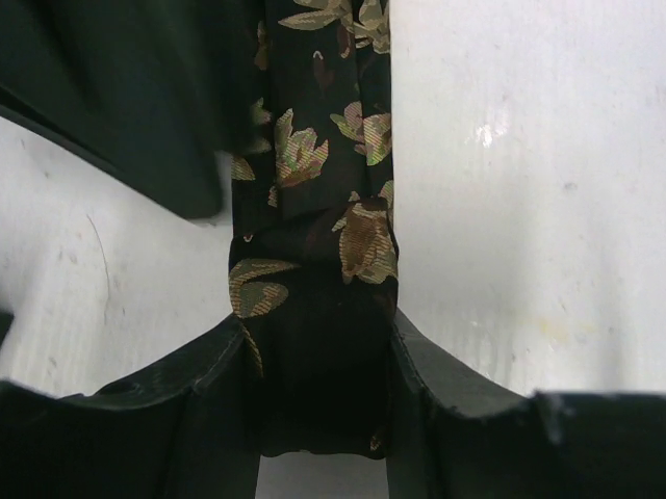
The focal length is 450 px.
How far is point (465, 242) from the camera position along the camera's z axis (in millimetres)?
160

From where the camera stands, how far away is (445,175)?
0.167 meters

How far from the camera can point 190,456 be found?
0.067 m

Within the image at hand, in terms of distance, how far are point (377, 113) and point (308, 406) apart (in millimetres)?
104

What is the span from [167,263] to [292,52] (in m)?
0.086

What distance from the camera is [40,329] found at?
159 mm

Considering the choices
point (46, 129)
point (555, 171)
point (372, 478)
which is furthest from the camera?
point (555, 171)

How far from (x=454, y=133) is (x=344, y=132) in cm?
4.6

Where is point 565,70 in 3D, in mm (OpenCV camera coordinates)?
(92, -71, 175)

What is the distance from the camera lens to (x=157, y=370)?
84mm

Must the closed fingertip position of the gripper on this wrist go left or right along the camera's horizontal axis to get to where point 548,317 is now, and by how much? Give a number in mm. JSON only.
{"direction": "right", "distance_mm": 77}

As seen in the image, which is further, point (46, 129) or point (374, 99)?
point (374, 99)

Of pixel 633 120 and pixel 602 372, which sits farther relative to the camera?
pixel 633 120

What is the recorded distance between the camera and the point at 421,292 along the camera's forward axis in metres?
0.156

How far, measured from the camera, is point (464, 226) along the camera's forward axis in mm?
162

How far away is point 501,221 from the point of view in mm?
161

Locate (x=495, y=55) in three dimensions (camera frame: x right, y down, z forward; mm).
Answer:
(65, -77, 178)

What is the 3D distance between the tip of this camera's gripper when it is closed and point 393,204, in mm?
46

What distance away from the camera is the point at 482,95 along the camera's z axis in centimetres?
17.4

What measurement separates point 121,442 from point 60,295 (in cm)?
13.5

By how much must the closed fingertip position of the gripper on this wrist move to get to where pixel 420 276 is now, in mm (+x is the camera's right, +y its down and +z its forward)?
(33, -9, 9)

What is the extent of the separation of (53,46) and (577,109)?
0.558 ft

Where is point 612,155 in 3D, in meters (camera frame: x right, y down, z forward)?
(0.105, -0.035, 0.165)

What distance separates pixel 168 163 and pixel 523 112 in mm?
133

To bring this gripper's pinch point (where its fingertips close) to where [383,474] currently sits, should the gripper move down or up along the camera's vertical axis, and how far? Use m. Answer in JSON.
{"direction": "down", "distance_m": 0.053}

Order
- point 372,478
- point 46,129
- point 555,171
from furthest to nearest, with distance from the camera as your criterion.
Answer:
point 555,171 > point 372,478 > point 46,129
